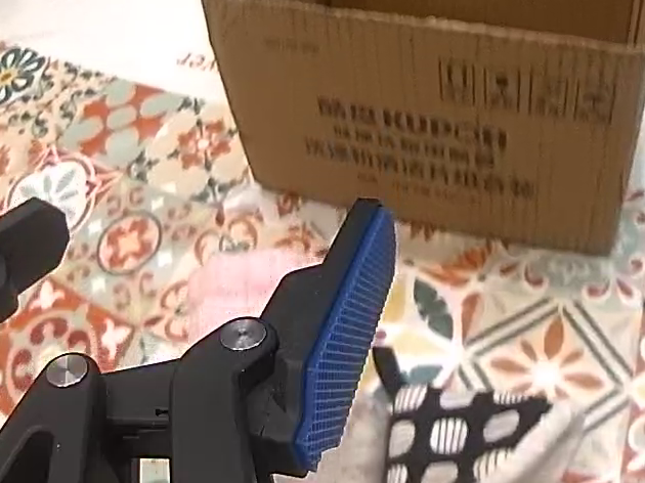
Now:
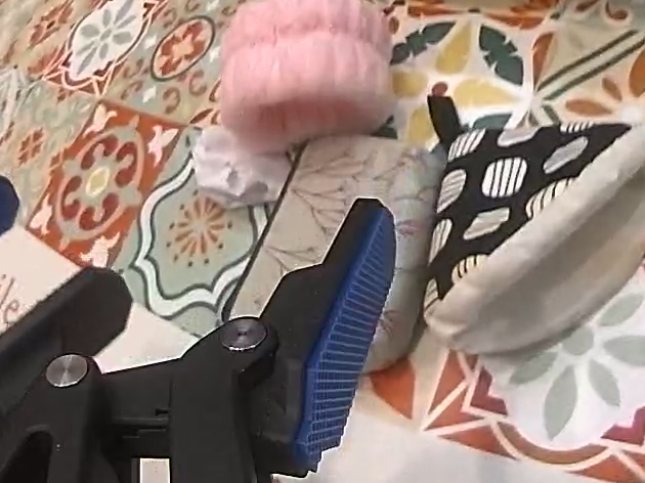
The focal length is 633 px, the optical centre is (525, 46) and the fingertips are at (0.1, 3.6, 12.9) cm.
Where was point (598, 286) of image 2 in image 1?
out of view
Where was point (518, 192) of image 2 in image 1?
[462, 452]
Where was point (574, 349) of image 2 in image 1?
out of view
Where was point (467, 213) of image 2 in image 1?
[418, 462]
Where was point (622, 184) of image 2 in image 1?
[545, 452]
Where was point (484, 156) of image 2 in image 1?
[429, 413]
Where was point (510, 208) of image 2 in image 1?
[457, 465]
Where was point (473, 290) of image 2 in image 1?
out of view
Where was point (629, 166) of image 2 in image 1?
[551, 439]
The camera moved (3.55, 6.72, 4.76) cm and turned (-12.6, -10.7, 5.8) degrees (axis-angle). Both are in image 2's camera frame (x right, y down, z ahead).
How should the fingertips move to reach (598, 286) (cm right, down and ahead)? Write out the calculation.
Match in image 1: out of view, so can't triangulate
Depth ≈ 21.1 cm
Right of the camera ≈ 2.6 cm
Down from the camera ≈ 8.5 cm
Offset = (right, down, depth) − fingertips = (2.6, 8.5, 21.1) − (0.1, 3.6, 12.9) = (2.5, 4.9, 8.2) cm
Between the fingers? no
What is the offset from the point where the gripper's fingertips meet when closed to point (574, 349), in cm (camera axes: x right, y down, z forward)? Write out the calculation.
Match in image 1: out of view, so can't triangulate
Depth ≈ 20.4 cm
Right of the camera ≈ 1.7 cm
Down from the camera ≈ 10.7 cm
Offset = (right, down, depth) − fingertips = (1.7, 10.7, 20.4) − (0.1, 3.6, 12.9) = (1.6, 7.1, 7.5) cm
Between the fingers? no
